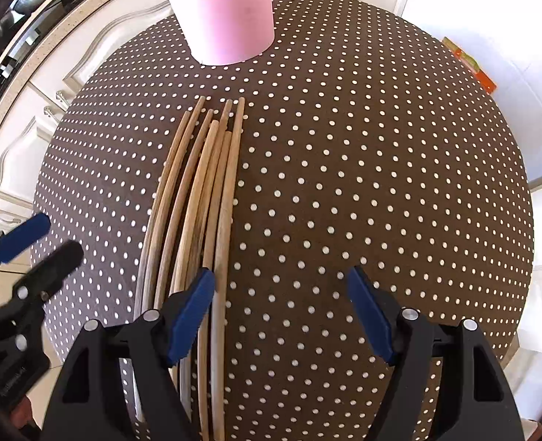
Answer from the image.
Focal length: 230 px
* **point (235, 202) camera depth:** 14.0cm
* **range to point (355, 114):** 14.8cm
* **true distance point (368, 47) to point (235, 202):** 20.3cm
* **distance point (103, 247) to point (382, 135):** 22.9cm
